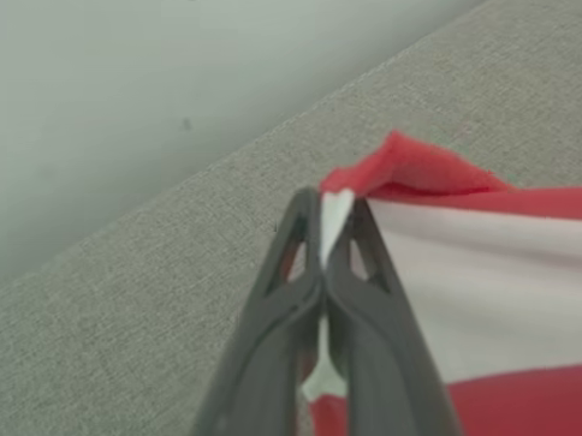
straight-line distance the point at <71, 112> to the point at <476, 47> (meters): 0.224
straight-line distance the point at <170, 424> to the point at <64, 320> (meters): 0.057
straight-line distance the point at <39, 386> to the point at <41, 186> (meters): 0.192
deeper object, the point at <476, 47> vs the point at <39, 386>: point at <476, 47>
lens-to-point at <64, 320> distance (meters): 0.200
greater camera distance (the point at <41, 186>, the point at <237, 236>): point at <41, 186>
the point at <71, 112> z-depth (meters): 0.332
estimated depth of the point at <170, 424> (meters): 0.171
